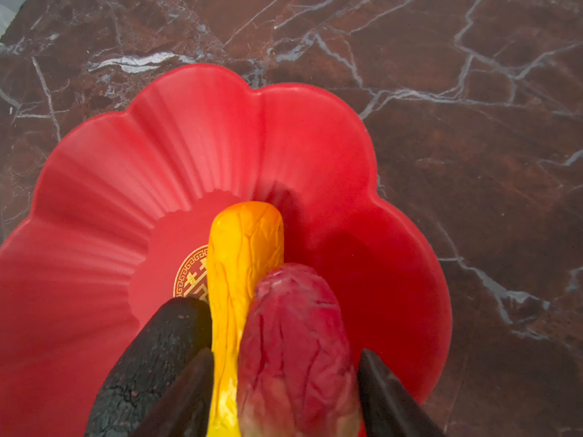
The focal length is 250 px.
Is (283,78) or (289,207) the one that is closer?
(289,207)

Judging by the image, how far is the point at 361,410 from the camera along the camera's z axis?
0.282ft

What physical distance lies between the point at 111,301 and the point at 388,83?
249mm

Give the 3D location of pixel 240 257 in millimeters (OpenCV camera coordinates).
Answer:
(-26, 19, 126)

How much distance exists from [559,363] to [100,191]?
0.288 metres

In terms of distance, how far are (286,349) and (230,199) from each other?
0.393ft

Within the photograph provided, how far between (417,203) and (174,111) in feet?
0.547

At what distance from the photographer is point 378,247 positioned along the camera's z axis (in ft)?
0.390

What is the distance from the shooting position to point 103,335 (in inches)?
6.54

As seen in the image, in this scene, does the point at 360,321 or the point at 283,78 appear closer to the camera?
the point at 360,321

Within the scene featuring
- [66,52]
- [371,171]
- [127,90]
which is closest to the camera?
[371,171]

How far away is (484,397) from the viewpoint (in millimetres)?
132

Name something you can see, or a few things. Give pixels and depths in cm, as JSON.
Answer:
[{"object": "strawberry", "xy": [298, 332], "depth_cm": 8.5}, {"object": "fruit bowl", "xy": [207, 132], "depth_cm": 16.3}, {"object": "yellow-orange fruit", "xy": [245, 242], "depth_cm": 12.8}]

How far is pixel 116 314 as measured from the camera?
0.570 feet

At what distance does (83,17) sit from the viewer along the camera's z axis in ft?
0.874

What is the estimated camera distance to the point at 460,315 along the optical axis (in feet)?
0.465

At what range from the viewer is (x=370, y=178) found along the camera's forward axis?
115 mm

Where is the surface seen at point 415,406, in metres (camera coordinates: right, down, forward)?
(0.033, 0.047, 0.066)
